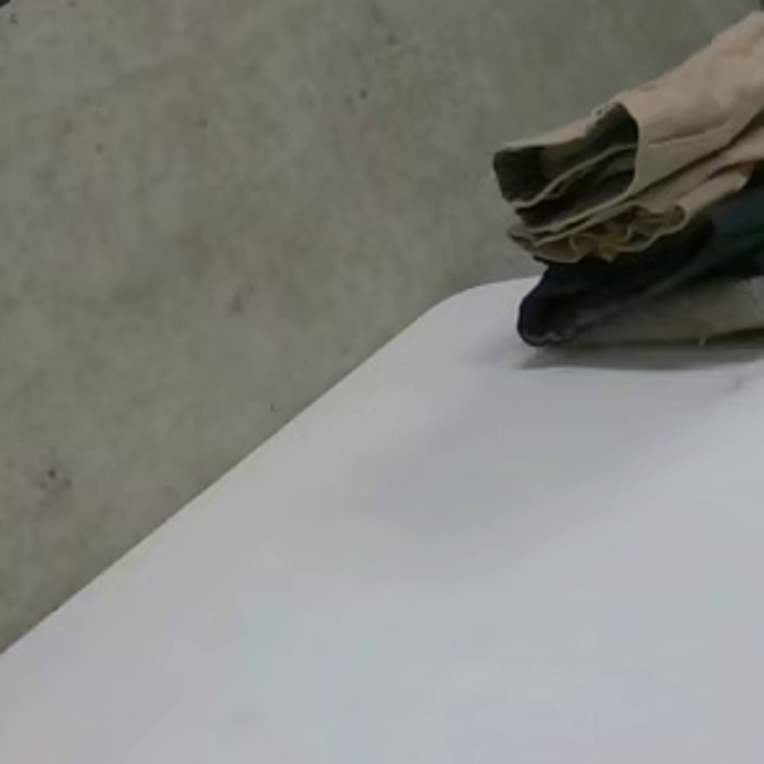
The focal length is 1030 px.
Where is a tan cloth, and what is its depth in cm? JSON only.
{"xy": [565, 179], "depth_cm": 62.2}
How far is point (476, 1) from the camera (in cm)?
111.0
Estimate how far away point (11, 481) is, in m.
0.671
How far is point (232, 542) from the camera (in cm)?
66.1
